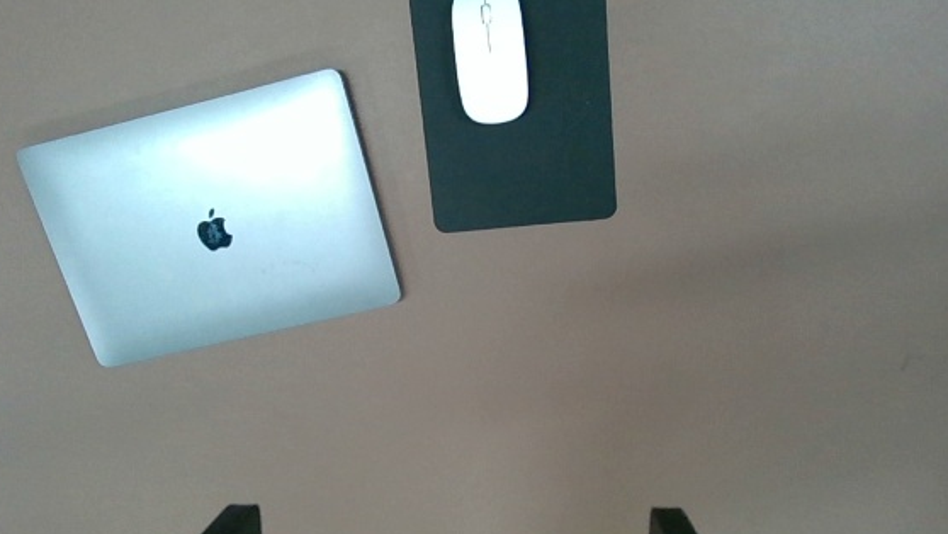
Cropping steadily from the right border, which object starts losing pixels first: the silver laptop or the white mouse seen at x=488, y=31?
the white mouse
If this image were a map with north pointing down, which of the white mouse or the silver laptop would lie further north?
the silver laptop
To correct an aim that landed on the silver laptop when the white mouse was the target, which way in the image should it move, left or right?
right
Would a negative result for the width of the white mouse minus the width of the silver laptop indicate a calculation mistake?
no
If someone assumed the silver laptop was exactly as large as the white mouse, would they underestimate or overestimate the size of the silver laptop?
underestimate
